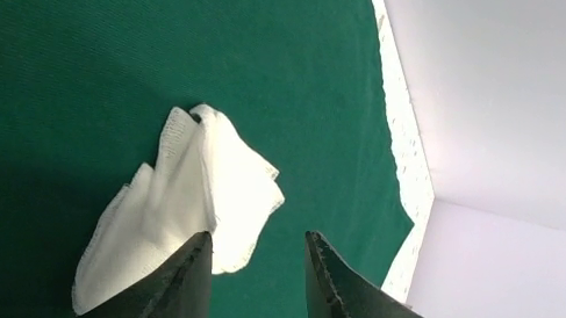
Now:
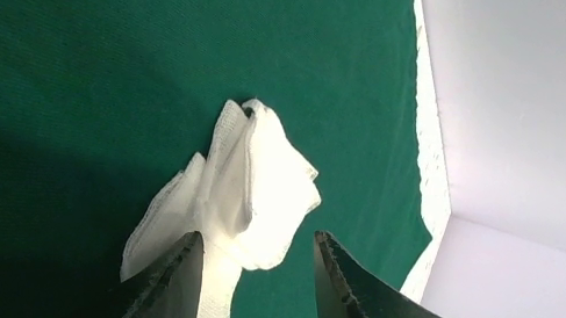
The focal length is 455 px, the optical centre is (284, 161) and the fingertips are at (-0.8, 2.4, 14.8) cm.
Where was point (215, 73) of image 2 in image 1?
[155, 82]
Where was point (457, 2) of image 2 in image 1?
out of view
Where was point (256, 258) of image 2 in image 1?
[220, 263]
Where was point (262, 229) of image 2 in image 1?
[226, 233]
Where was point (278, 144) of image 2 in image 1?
[234, 147]
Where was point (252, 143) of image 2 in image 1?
[205, 149]
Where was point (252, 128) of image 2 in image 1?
[203, 133]
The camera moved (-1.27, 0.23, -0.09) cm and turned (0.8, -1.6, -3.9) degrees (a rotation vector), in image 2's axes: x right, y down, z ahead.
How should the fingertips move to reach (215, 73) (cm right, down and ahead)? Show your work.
In image 1: (155, 82)
Lens distortion: small
Corrected for the turn = (155, 82) rotated by (-0.8, 1.6, 3.9) degrees = (174, 81)
Disparity in x = 174 − 215 = -41 px
Pixels from centre = 174 − 284 = -110 px
Depth = (focal length × move right − pixels from centre × move ahead) ÷ disparity = (455 × (-1.27) − (-110) × (-0.09)) ÷ (-41) = (-577.85 − 9.9) ÷ (-41) = -587.75 ÷ (-41) = 14.3 cm
Right of the camera = (x − centre x) × depth ÷ focal length = (215 − 284) × 14.3 ÷ 455 = -2.2 cm
Down from the camera = (y − centre y) × depth ÷ focal length = (73 − 161) × 14.3 ÷ 455 = -2.8 cm
From the fingertips = (right, down, depth) − fingertips = (-2.2, -2.8, 14.3) − (-0.8, 2.4, 14.8) = (-1.4, -5.2, -0.5) cm
Would the fingertips close on that exact spot? no
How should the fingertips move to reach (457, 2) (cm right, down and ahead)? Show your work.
In image 1: out of view, so can't triangulate
Estimated depth ≈ 32.6 cm
Right of the camera ≈ 12.5 cm
Down from the camera ≈ -11.5 cm
From the fingertips = (right, down, depth) − fingertips = (12.5, -11.5, 32.6) − (-0.8, 2.4, 14.8) = (13.3, -13.9, 17.8) cm
Would the fingertips close on that exact spot? no
